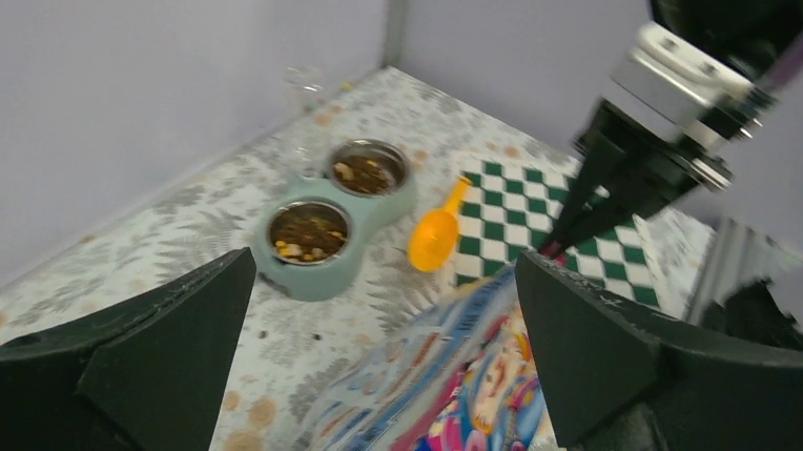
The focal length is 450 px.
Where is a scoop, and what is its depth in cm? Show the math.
Pixel: (434, 236)
Endpoints: (426, 215), (459, 232)
Apparent size = √((459 - 426)² + (232 - 215)²) = 37 px
Real size ≈ 5.4 cm
Distance = focal length · real size / apparent size = 450 · 5.4 / 37 = 65.7 cm
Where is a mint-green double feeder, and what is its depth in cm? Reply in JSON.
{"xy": [316, 280], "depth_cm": 58.4}
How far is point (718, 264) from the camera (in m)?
0.71
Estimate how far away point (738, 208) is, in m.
0.77
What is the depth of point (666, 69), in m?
0.20
